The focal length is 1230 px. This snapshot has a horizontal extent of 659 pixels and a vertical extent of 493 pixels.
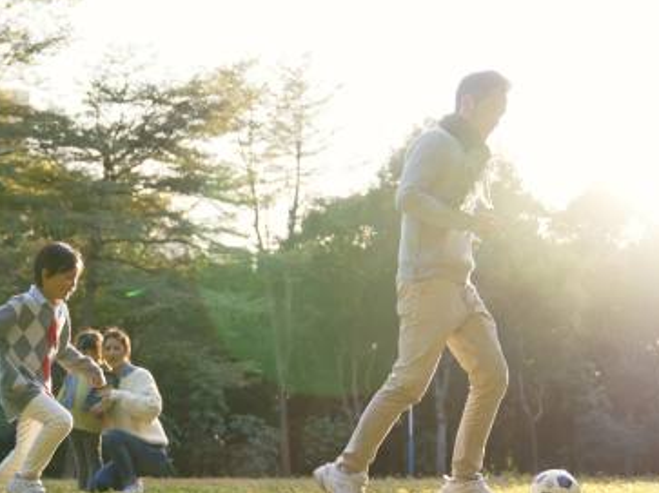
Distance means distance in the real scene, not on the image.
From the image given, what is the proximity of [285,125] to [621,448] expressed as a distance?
58.2ft

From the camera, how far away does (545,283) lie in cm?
3929

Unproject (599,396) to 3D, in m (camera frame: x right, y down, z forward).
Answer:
(9.74, 5.41, 45.11)

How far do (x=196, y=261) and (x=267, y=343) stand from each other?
5.48 m

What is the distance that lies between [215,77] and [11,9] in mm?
7059

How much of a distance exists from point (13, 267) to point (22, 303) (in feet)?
80.5

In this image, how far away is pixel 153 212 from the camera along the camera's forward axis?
3467 cm

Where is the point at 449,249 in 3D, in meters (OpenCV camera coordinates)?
(0.72, 0.02, 7.50)

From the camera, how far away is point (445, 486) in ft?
26.2

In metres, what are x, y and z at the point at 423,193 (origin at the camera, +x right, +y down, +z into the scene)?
(0.57, -0.32, 7.49)

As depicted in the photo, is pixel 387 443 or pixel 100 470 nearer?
pixel 100 470

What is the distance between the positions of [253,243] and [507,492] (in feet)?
85.5

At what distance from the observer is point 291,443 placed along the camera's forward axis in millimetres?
43998

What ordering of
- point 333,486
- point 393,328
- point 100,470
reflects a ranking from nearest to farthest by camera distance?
point 333,486 → point 100,470 → point 393,328

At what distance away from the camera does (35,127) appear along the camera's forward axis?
31.8 meters

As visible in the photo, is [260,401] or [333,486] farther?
[260,401]

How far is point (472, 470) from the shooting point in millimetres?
7877

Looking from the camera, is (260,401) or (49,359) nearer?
(49,359)

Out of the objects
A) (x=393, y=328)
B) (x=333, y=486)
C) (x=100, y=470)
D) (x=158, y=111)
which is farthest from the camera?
(x=393, y=328)

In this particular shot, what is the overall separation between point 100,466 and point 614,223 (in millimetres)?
34013

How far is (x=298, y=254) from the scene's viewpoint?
37448 mm

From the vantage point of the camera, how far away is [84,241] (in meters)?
33.9

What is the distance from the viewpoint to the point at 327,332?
42.5 meters
